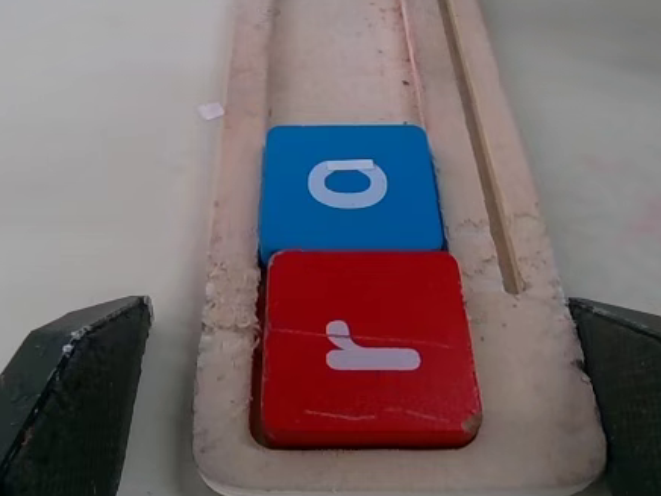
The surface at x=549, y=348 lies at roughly 4 inches from the camera.
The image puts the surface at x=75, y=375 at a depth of 3 inches.
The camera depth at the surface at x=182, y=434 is 4 inches.
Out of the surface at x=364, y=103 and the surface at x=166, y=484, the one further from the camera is the surface at x=364, y=103.
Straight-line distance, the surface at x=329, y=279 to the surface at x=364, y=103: 2 inches.
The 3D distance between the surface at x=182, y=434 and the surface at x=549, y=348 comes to 2 inches.
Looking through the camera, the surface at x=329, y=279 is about 4 inches away.
